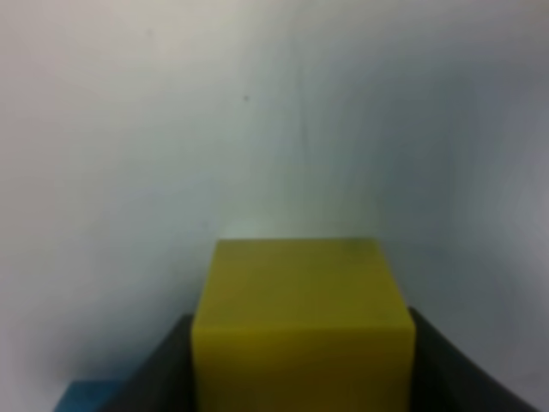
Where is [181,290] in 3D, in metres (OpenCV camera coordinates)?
(-0.023, 0.021, 0.132)

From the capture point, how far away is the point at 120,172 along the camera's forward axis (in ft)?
0.401

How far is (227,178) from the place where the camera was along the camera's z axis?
0.405 feet

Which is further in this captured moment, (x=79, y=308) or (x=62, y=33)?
(x=79, y=308)

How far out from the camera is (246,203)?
0.126 metres

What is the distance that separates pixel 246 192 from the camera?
12.5cm

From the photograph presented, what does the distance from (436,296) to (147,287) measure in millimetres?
74

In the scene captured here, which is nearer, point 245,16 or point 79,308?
point 245,16

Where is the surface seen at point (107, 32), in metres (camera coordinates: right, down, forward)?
(-0.036, -0.038, 0.113)

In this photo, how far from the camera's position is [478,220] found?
127mm

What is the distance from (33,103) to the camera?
0.383 feet

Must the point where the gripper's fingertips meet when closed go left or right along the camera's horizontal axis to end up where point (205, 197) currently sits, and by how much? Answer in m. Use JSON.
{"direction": "left", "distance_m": 0.021}

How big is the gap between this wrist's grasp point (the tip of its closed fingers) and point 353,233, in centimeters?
3.0

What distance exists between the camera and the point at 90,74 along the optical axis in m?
0.115

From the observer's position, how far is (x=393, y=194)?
0.124 metres

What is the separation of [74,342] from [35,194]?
40 mm

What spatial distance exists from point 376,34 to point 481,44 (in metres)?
0.024

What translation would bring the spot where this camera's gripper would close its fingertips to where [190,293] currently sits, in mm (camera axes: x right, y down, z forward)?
(-26, -9, 13)

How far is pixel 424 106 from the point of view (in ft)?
0.390

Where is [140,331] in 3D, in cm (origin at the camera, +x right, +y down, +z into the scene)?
(-3.4, 3.2, 13.5)

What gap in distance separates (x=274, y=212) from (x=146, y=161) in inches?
1.29

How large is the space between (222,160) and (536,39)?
0.247 ft

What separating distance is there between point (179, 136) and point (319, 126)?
0.032 m
